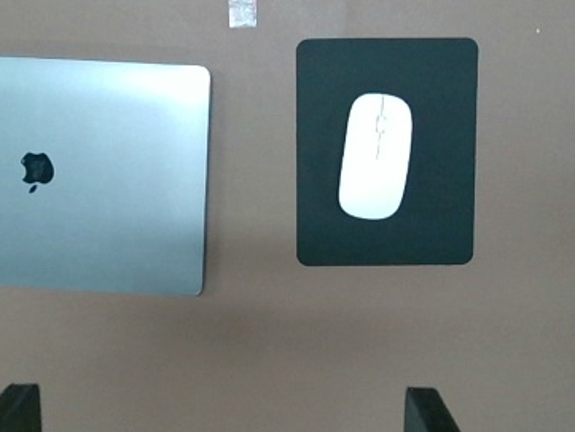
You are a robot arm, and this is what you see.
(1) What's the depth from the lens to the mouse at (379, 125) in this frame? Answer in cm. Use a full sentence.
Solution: In this image, the depth of the mouse at (379, 125) is roughly 56.0 centimeters.
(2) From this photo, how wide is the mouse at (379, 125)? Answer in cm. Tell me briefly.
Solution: In reality, the mouse at (379, 125) is 5.8 centimeters wide.
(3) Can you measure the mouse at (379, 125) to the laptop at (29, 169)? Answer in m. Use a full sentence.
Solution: Going straight from the mouse at (379, 125) to the laptop at (29, 169) covers 0.321 meters.
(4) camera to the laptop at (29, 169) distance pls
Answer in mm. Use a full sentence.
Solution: The camera sees the laptop at (29, 169) at a depth of 561 millimeters.
